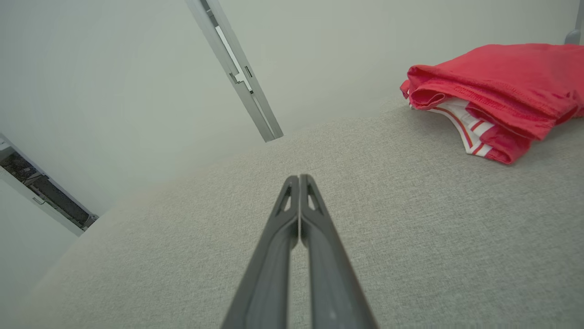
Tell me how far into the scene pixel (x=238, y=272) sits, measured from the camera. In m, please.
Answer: 0.244m
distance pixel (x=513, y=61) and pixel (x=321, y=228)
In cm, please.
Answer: 30.8cm
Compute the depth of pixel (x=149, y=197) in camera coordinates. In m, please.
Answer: 0.531m
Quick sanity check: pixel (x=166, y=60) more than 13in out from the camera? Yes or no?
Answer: yes
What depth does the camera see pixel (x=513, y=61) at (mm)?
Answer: 231mm
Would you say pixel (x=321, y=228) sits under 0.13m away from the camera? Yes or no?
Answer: yes
